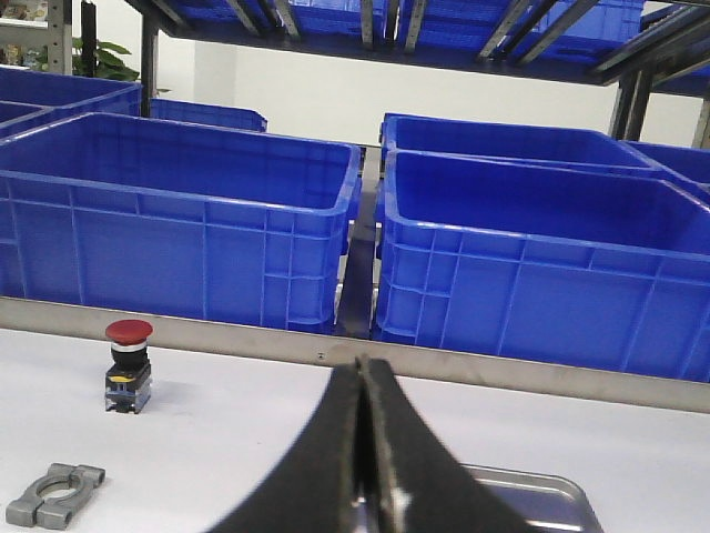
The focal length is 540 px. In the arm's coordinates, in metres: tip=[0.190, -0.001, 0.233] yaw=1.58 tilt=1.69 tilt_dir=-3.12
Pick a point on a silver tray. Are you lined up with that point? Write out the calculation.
Silver tray: pixel (550, 502)
Spot straight below the gripper: below the picture
Gap right in the picture ≈ 0.165 m
Gap up in the picture ≈ 0.269 m
Picture right, in the arm's axes = (cos(yaw), sin(yaw)) = (cos(1.58), sin(1.58)) = (-0.009, 1.000)
Picture up, in the arm's axes = (-sin(yaw), cos(yaw)) = (-1.000, -0.009)
Move = gap right × picture right + gap up × picture up = 0.165 × (-0.009, 1.000) + 0.269 × (-1.000, -0.009) = (-0.270, 0.163) m
Goal = tip + move = (0.190, -0.001) + (-0.270, 0.163) = (-0.080, 0.162) m
Distance to move = √((-0.270)² + 0.163²) = 0.315 m
Lined up (within 0.02 m)? 0.315 ≥ 0.02, so no
